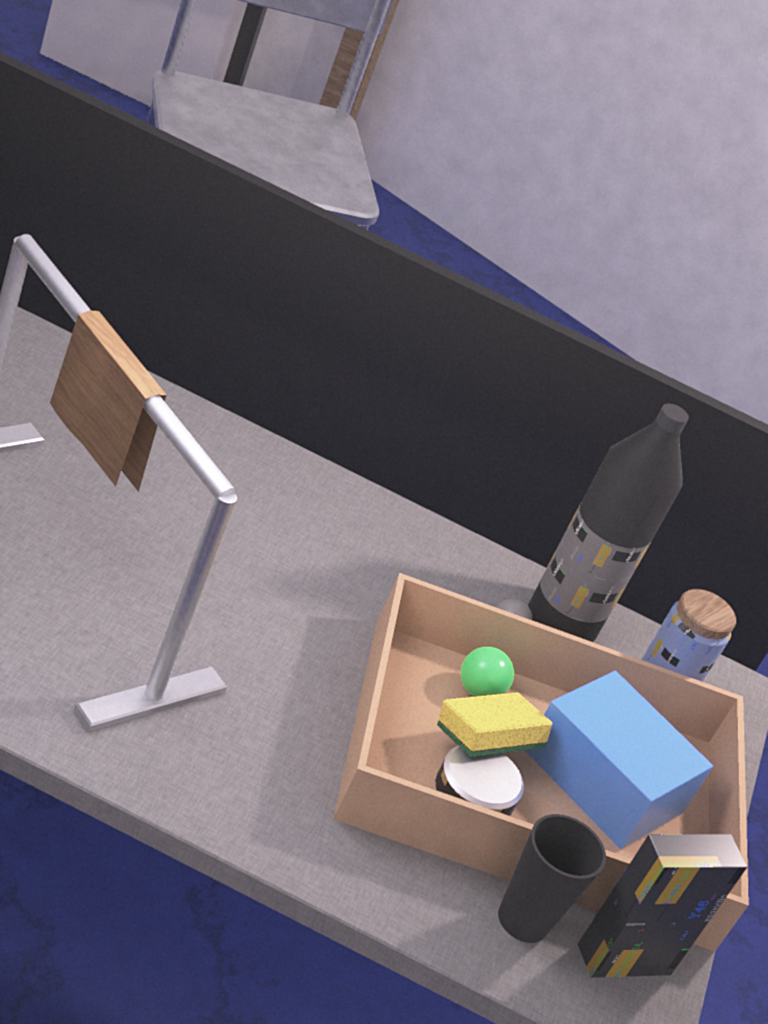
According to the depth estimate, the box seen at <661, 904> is 1.68 m from the camera.
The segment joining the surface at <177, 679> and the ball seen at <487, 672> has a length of 0.33 m.
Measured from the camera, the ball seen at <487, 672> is 1.94 m away.
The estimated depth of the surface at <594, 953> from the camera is 1.74 m.
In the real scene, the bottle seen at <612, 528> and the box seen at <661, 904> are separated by 0.46 m, point to point.
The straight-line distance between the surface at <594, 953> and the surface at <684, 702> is 0.38 m.
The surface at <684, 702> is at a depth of 2.02 m.
